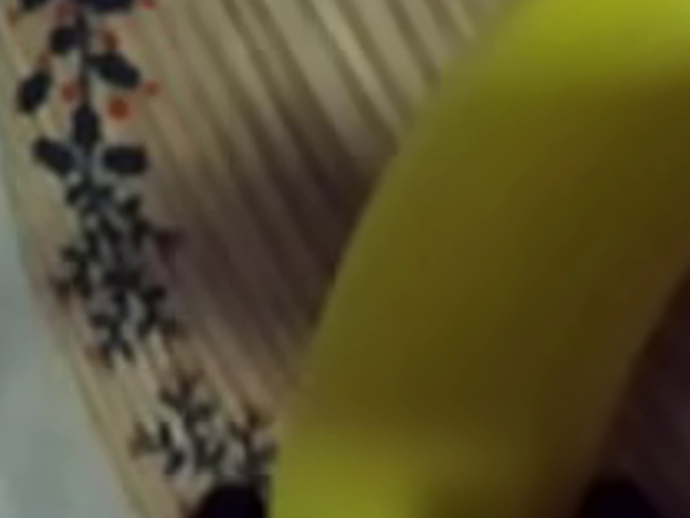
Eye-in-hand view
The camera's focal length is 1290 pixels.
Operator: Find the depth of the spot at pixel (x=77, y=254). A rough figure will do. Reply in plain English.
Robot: That's 8 inches.
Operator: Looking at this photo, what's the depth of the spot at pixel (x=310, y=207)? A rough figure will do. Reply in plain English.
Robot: 8 inches from the camera.
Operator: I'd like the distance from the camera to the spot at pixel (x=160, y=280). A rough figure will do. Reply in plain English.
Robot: Its depth is about 8 inches.
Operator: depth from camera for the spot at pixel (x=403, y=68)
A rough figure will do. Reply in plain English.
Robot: Estimated at 7 inches.
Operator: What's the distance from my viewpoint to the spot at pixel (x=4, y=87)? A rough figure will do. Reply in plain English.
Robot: That's 9 inches.
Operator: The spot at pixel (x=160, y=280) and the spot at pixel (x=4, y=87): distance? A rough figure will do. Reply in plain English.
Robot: Estimated: 2 inches.
